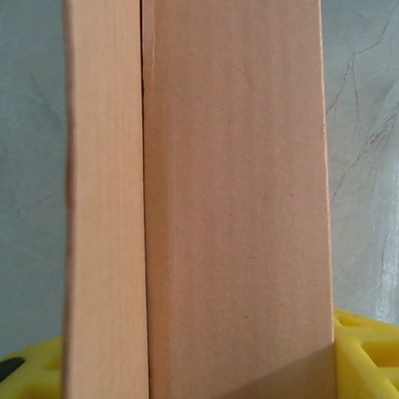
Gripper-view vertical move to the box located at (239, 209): up
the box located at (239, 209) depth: 0.070 m
